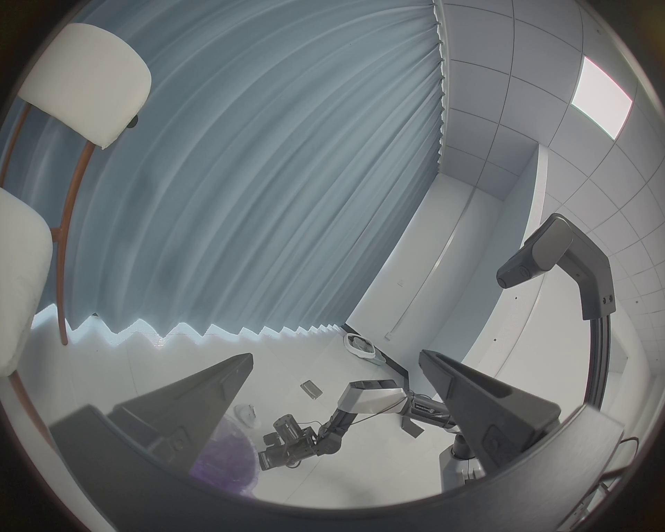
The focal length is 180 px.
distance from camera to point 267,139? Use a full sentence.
From where the picture was taken, point 267,139 is about 0.529 meters away.
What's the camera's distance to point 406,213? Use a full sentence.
Measured from the camera, point 406,213 is 2.065 meters away.
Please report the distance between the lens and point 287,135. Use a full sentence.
The distance from the camera to point 287,135 comes out to 0.540 meters.
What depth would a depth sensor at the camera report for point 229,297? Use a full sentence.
Measured from the camera, point 229,297 is 0.865 meters away.
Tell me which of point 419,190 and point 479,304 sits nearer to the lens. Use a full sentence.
Depth-wise, of point 419,190 and point 479,304, the nearer is point 479,304.
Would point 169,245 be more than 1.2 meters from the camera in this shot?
Nope.
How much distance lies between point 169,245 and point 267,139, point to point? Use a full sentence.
The distance of point 169,245 from point 267,139 is about 0.523 meters.
